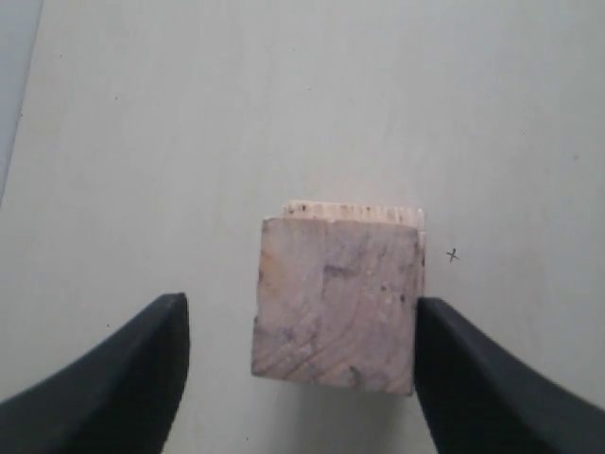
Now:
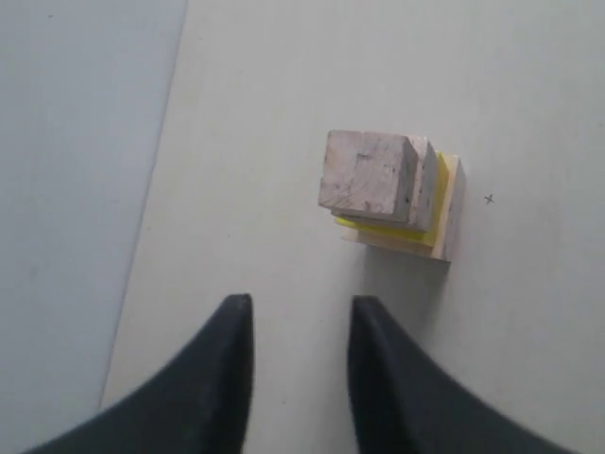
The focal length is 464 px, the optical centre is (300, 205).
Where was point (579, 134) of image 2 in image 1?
[550, 170]
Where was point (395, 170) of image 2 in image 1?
[405, 299]
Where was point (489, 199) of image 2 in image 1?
[452, 255]
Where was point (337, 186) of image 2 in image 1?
[290, 335]
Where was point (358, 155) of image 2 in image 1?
[327, 268]
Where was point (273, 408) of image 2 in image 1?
out of view
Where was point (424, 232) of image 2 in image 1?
hidden
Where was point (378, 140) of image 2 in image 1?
[364, 237]
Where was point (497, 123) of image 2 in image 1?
[452, 159]
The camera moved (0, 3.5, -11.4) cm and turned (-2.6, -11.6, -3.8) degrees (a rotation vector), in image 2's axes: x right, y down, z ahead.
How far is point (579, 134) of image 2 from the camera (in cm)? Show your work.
Match in image 1: (550, 170)
Lens distortion: small
Without the rotation = (550, 170) rotated by (2.6, 11.6, 3.8) degrees = (692, 165)
Disparity in x = 692 - 579 = 113 px
Pixels from centre = 692 - 300 = 392 px
Depth = (focal length × move right - pixels from centre × move ahead) / disparity = (464 × 0 - 392 × (-11.4)) / 113 = (0 - (-4468.8)) / 113 = 4468.8 / 113 = 39.5 cm
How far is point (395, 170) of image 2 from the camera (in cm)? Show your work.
Match in image 1: (405, 299)
Lens distortion: small
Without the rotation = (405, 299) rotated by (2.6, 11.6, 3.8) degrees = (502, 293)
Disparity in y = 293 - 170 = 123 px
Pixels from centre = 293 - 205 = 88 px
Depth = (focal length × move down - pixels from centre × move ahead) / disparity = (464 × 3.5 - 88 × (-11.4)) / 123 = (1624 - (-1003.2)) / 123 = 2627.2 / 123 = 21.4 cm
